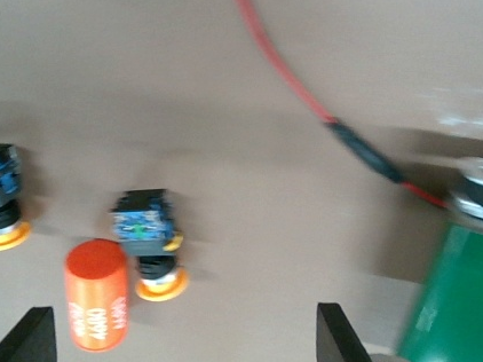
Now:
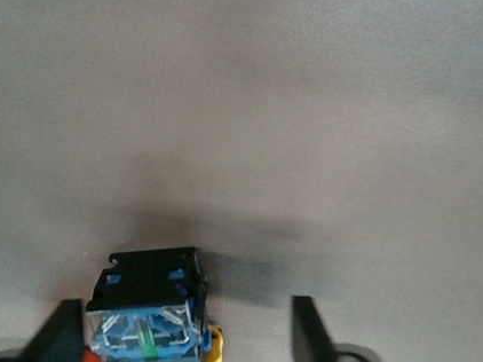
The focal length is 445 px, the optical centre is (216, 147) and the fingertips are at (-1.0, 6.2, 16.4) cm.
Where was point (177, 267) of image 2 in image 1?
[155, 196]
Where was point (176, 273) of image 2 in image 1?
[154, 199]
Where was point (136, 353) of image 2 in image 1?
[133, 235]
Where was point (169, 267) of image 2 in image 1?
[151, 196]
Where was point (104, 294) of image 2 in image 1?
[120, 207]
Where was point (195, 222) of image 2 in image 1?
[165, 176]
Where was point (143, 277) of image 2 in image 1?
[138, 200]
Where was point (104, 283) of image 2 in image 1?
[121, 203]
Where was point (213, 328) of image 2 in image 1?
[178, 232]
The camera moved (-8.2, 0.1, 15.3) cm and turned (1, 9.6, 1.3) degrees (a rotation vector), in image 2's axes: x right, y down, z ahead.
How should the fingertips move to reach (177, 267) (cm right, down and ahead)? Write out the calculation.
In image 1: (155, 196)
Lens distortion: small
Corrected for the turn = (155, 196) rotated by (-1, -9.6, -1.3) degrees = (78, 208)
Shift in x = 78 − 177 = -99 px
Pixels from centre = 78 − 216 = -138 px
Depth = (focal length × move right − pixels from centre × move ahead) / shift = (445 × (-8.2) − (-138) × 15.3) / (-99) = (-3649 − (-2111.4)) / (-99) = -1537.6 / (-99) = 15.5 cm
Right of the camera = (x − centre x) × depth / focal length = (177 − 216) × 15.5 / 445 = -1.4 cm
Down from the camera = (y − centre y) × depth / focal length = (267 − 147) × 15.5 / 445 = 4.2 cm
From the fingertips = (right, down, depth) − fingertips = (-1.4, 4.2, 15.5) − (-1.0, 6.2, 16.4) = (-0.4, -2.0, -0.9) cm
Between the fingers? no
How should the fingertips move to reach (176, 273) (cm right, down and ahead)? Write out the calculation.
In image 1: (154, 199)
Lens distortion: small
Corrected for the turn = (154, 199) rotated by (-1, -9.6, -1.3) degrees = (77, 211)
Shift in x = 77 − 176 = -99 px
Pixels from centre = 77 − 216 = -139 px
Depth = (focal length × move right − pixels from centre × move ahead) / shift = (445 × (-8.2) − (-139) × 15.3) / (-99) = (-3649 − (-2126.7)) / (-99) = -1522.3 / (-99) = 15.4 cm
Right of the camera = (x − centre x) × depth / focal length = (176 − 216) × 15.4 / 445 = -1.4 cm
Down from the camera = (y − centre y) × depth / focal length = (273 − 147) × 15.4 / 445 = 4.4 cm
From the fingertips = (right, down, depth) − fingertips = (-1.4, 4.4, 15.4) − (-1.0, 6.2, 16.4) = (-0.4, -1.8, -1.0) cm
Between the fingers? no
